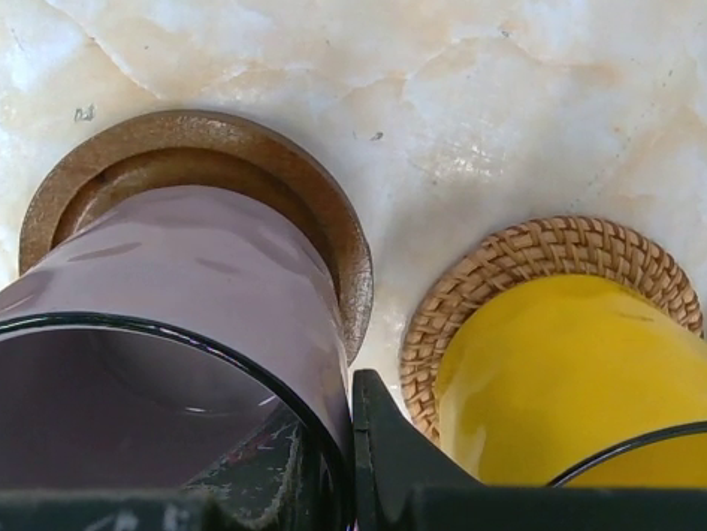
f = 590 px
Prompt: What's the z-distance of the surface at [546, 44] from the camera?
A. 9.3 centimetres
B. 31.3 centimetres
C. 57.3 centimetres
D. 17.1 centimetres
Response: D. 17.1 centimetres

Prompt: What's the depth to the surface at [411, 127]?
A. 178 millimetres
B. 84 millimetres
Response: A. 178 millimetres

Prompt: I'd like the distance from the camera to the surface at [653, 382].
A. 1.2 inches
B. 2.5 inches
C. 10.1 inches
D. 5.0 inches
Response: D. 5.0 inches

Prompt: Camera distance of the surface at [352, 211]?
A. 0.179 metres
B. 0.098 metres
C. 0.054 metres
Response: A. 0.179 metres

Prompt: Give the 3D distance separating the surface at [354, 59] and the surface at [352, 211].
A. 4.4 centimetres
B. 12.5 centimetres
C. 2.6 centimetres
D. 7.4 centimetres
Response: A. 4.4 centimetres

